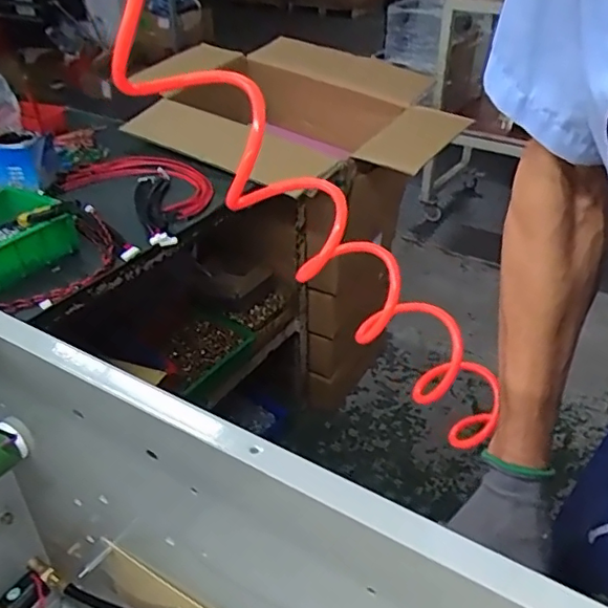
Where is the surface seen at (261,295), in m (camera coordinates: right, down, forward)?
(-0.104, -0.022, 1.477)

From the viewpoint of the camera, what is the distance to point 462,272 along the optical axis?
2.416 meters

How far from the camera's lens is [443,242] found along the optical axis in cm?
264.0

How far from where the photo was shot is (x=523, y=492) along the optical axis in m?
0.481

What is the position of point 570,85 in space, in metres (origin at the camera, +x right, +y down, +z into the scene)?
(0.161, -0.132, 0.366)

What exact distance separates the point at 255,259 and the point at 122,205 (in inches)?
27.08

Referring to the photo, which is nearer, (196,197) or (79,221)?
(79,221)

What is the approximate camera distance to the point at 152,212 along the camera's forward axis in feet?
3.559

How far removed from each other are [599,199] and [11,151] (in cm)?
99.4

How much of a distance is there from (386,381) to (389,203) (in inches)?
24.03

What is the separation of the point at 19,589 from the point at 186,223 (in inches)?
27.96

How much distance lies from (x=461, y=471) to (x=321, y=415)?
401 millimetres

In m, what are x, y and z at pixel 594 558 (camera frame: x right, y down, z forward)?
(0.239, 0.209, 0.497)

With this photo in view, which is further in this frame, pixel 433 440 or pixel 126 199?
pixel 433 440

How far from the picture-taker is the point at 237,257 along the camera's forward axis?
168.1 cm

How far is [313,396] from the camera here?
1664mm

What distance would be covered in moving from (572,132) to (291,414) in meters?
1.327

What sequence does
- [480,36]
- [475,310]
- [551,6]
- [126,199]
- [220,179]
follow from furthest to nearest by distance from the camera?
[480,36] → [475,310] → [220,179] → [126,199] → [551,6]

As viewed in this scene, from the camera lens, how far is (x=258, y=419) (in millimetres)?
1595

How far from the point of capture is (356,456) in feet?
5.152

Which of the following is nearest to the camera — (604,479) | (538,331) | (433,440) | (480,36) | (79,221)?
(538,331)

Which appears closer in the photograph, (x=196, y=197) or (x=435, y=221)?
(x=196, y=197)

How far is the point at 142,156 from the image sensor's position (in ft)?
4.138
